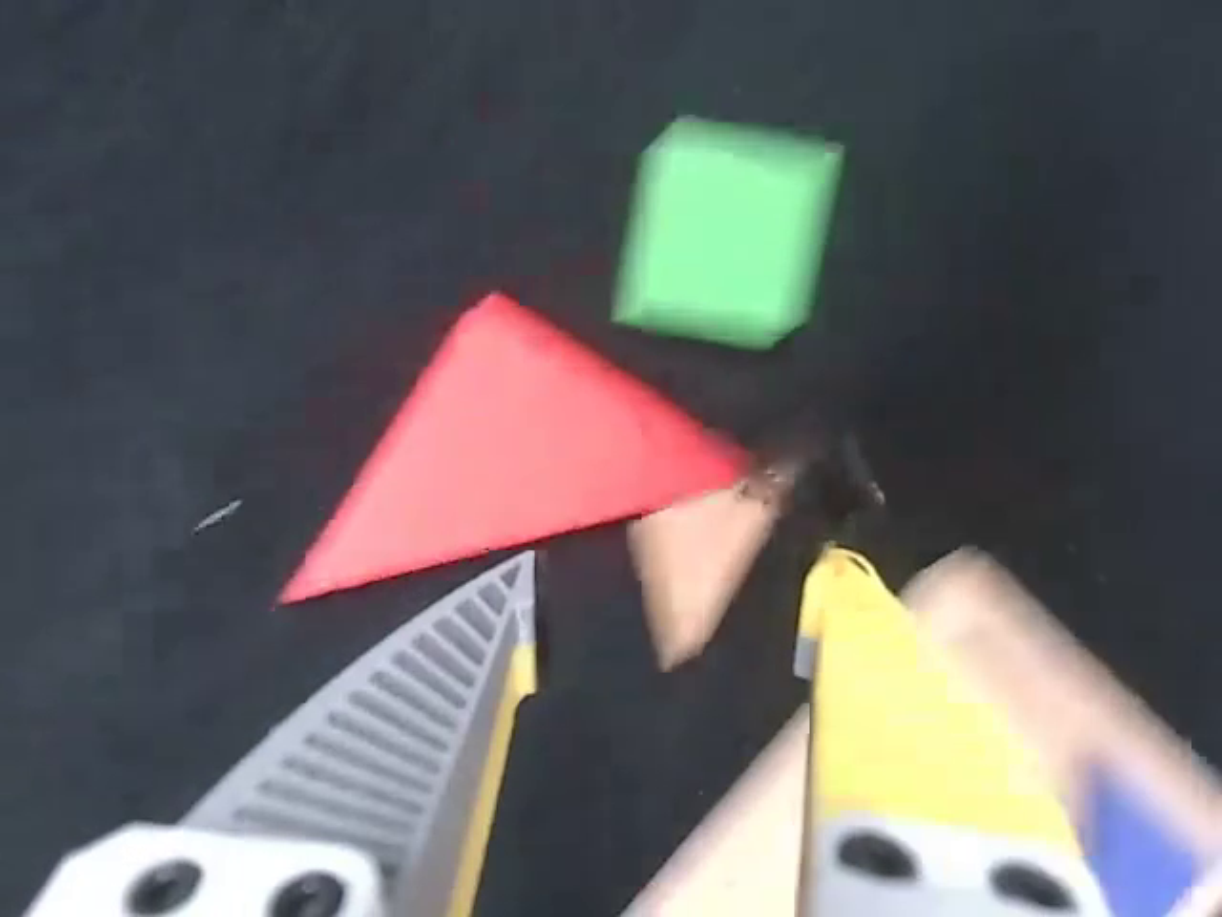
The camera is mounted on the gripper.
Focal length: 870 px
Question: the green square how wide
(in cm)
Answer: To grasp the green square, the gripper must open about 4.1 cm.

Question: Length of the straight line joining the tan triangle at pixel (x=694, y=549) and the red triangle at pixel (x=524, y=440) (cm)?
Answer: The distance from the tan triangle at pixel (x=694, y=549) to the red triangle at pixel (x=524, y=440) is 4.3 cm.

